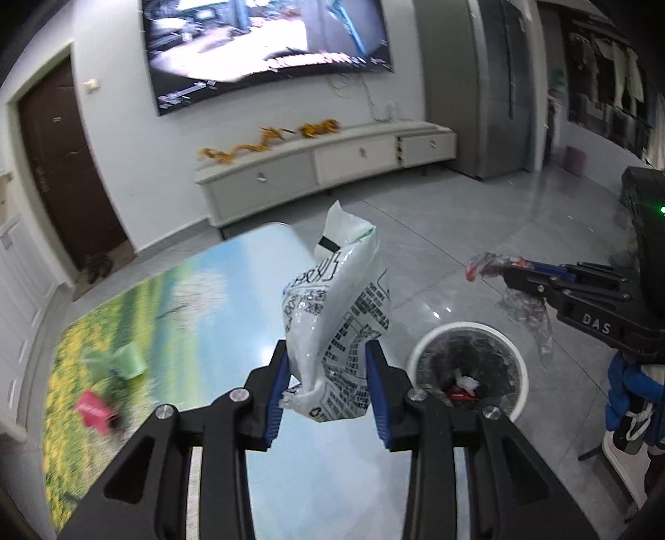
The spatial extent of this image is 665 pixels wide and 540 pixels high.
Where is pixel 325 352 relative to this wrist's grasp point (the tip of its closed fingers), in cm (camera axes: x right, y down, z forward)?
(-0.1, -0.5, -2.8)

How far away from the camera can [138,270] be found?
1344 mm

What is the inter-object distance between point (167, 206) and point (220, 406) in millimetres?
1660

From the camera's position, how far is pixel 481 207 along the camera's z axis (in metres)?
1.323

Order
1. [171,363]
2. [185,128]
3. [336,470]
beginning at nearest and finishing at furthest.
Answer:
[336,470]
[171,363]
[185,128]

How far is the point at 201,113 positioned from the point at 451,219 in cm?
153.3

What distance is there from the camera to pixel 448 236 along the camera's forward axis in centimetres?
113.5

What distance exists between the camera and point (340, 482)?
15.5cm

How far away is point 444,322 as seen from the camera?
2.565 feet

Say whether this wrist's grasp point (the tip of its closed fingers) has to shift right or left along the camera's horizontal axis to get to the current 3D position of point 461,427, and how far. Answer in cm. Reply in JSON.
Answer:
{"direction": "right", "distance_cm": 4.1}

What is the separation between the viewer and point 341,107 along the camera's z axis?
144.1 centimetres

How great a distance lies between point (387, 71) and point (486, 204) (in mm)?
1152

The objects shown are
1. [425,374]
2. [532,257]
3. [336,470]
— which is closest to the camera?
[336,470]

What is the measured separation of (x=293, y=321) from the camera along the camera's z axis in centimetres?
10.5

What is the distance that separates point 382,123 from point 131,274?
203.6 centimetres

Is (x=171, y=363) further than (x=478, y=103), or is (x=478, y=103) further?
(x=478, y=103)

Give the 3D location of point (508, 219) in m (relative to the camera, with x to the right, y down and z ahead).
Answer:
(1.061, -0.355, 1.203)

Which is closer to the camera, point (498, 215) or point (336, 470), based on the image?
point (336, 470)

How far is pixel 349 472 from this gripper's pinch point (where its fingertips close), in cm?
12.3

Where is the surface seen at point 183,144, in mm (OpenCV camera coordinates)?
(-839, -786, 1148)

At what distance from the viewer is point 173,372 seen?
0.815ft

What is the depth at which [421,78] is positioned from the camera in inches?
59.47

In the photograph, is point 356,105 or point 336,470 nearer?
point 336,470

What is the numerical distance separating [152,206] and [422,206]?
5.411 ft

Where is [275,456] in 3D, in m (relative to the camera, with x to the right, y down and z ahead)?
(-0.046, 0.150, 0.177)

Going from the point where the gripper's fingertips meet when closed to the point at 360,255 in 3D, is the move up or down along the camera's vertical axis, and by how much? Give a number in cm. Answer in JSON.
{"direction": "up", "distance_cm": 4.6}

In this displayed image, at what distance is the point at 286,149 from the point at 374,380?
138.8 centimetres
